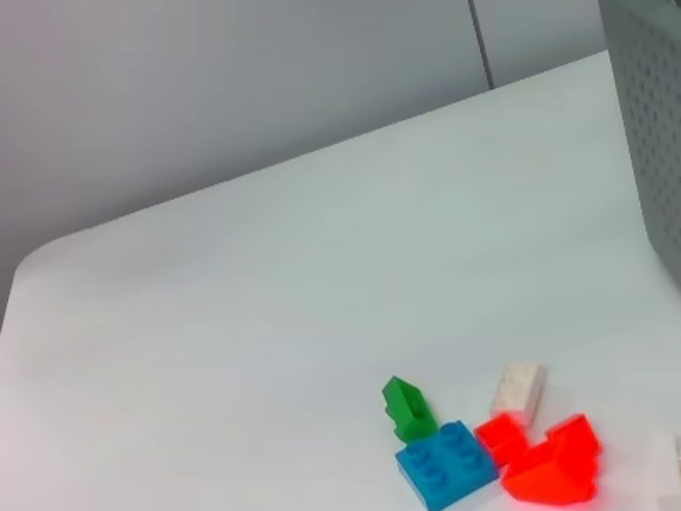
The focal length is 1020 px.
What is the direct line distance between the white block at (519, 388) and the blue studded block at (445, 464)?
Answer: I'd say 1.9in.
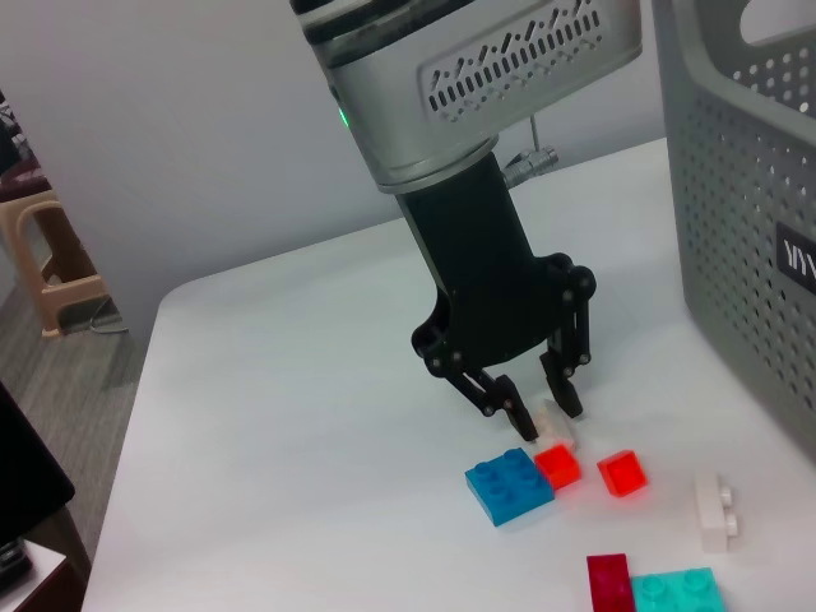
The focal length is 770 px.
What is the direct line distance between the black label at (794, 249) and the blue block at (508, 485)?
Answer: I'd say 6.3in.
